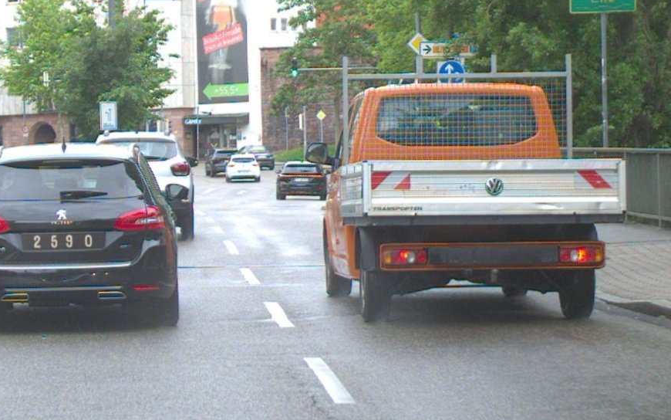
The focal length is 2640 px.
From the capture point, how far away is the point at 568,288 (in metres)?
20.1

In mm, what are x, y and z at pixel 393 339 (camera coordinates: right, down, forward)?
(411, 914, 18856)

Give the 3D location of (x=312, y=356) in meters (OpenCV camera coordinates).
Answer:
(-0.15, 0.98, 17.95)

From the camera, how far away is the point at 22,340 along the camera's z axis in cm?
1921

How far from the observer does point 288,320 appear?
21119 millimetres

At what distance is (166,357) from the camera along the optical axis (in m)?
17.6

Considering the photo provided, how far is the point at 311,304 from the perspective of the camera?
903 inches

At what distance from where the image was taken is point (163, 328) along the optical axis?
20.1m

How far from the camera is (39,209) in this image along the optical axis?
64.2 ft

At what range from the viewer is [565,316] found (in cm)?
2091

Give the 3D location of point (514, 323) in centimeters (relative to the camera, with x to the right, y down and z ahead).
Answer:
(134, 84, 1989)

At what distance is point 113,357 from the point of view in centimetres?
1767
